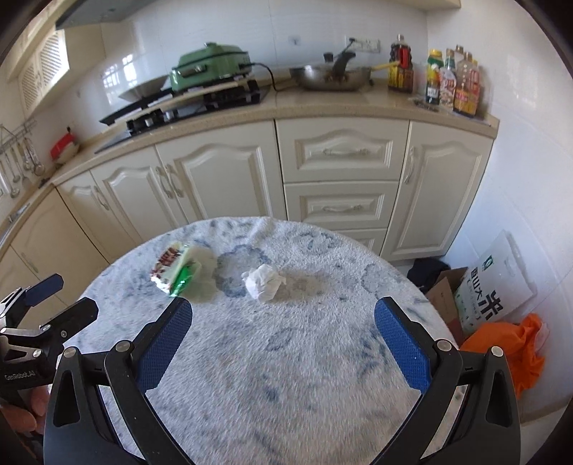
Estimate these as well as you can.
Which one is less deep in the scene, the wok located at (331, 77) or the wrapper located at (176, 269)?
the wrapper
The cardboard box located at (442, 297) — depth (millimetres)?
~688 mm
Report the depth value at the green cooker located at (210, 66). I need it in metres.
~0.485 m
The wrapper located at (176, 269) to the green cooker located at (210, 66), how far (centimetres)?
~59.6 cm
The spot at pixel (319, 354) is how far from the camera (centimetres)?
~17.7 cm
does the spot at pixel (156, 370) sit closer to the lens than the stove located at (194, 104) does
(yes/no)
yes
